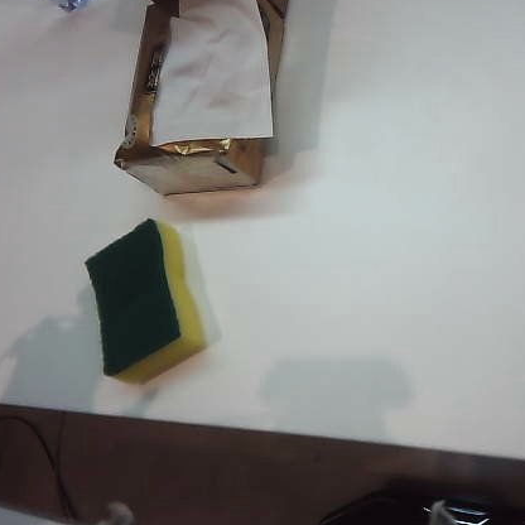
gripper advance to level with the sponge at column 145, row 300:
28.1 centimeters
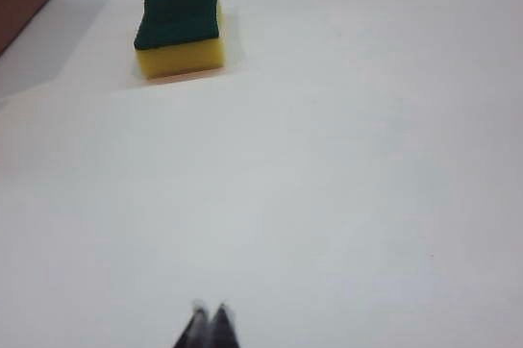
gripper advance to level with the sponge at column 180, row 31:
29.3 centimeters
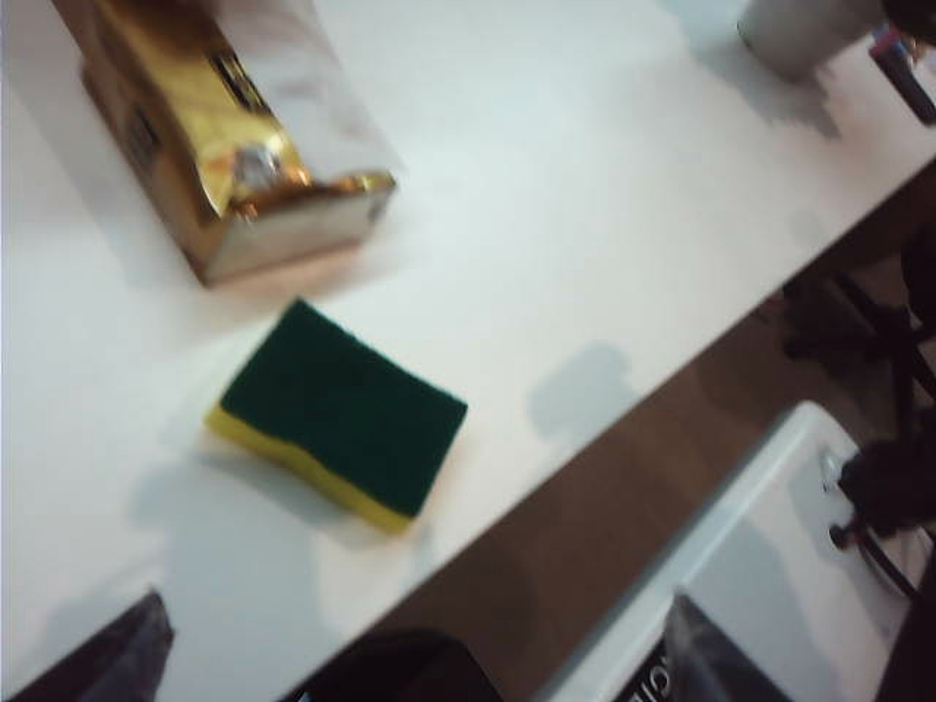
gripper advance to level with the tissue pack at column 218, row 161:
23.3 centimeters
